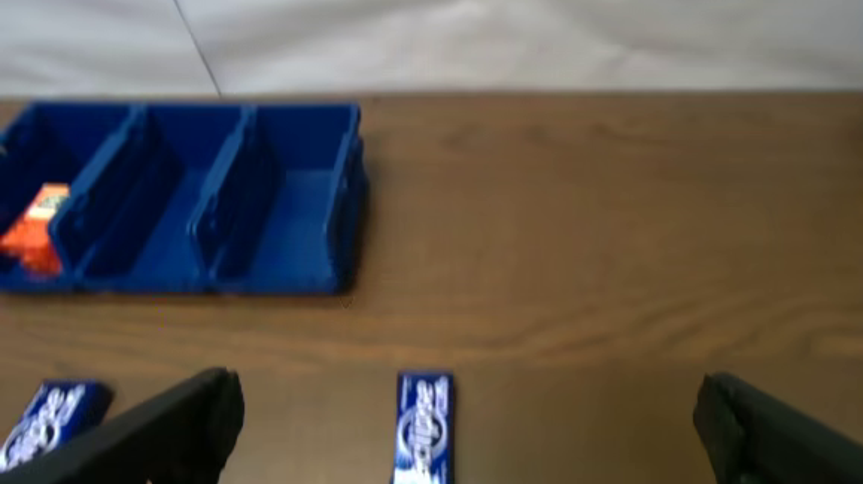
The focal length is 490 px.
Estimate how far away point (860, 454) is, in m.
0.07
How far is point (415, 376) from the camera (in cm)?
33.3
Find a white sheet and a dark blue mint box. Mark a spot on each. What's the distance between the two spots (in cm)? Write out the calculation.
White sheet: pixel (316, 18), depth ≈ 50.3 cm
Dark blue mint box: pixel (425, 387), depth ≈ 32.7 cm
Difference across the image ≈ 34.7 cm
Depth difference = 50.3 − 32.7 = 17.6 cm
Straight-line distance = √(difference across the image² + depth difference²) = √(34.7² + 17.6²) = 38.9 cm
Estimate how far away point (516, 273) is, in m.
0.42
